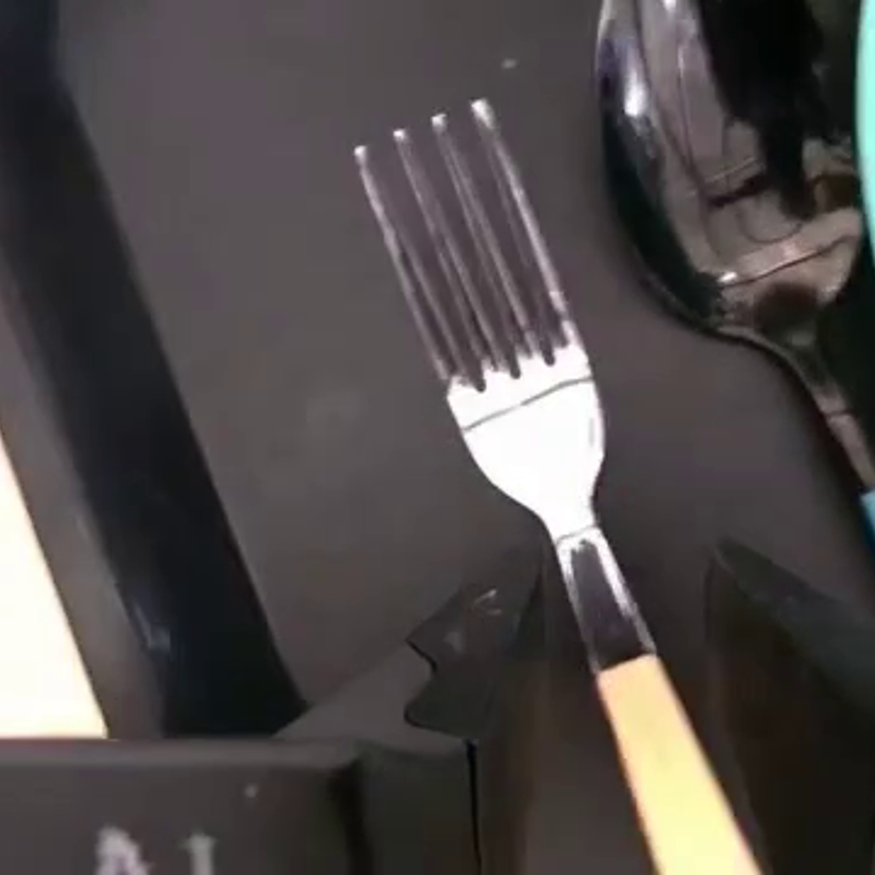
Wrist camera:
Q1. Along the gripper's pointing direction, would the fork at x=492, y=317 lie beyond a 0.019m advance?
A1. Yep

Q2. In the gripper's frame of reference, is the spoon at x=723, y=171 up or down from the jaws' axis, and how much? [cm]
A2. Up by 5.4cm

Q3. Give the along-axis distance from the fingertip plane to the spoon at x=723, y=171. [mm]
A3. 38mm

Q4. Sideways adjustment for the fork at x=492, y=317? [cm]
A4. Left by 2.0cm

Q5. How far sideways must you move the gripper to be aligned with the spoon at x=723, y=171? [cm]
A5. Right by 1.8cm

